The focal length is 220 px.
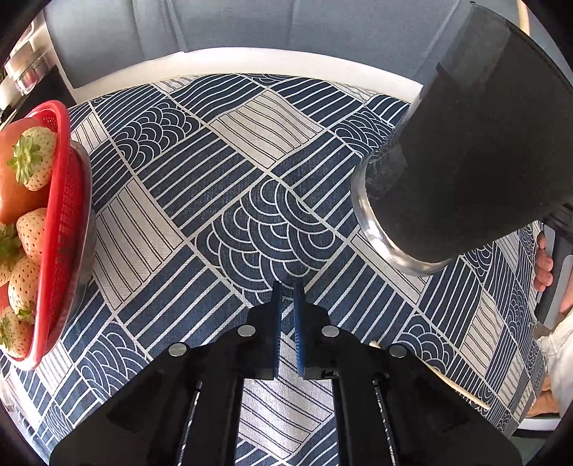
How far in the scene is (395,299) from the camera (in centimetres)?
13.7

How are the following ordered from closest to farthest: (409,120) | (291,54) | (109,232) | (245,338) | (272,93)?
(245,338), (409,120), (109,232), (272,93), (291,54)

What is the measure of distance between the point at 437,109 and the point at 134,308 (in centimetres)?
20.1

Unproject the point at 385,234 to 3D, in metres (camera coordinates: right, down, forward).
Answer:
(0.069, 0.001, 0.141)

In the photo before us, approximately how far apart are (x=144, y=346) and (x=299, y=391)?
0.332 ft

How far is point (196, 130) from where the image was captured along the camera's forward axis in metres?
0.161

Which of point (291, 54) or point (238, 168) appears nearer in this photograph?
point (238, 168)

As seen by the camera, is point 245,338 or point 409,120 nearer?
point 245,338

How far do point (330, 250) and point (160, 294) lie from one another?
0.114 meters

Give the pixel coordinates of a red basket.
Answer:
(64, 222)

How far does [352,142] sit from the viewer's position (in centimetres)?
17.9

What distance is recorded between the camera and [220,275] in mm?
128

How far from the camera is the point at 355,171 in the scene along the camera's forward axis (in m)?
0.166

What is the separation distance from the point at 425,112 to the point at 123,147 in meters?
0.225

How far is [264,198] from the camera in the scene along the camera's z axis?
0.487 ft

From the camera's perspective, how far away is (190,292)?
0.121 m

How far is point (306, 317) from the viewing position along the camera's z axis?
0.091 metres

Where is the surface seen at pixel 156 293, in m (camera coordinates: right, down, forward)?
(-0.081, 0.038, 0.118)
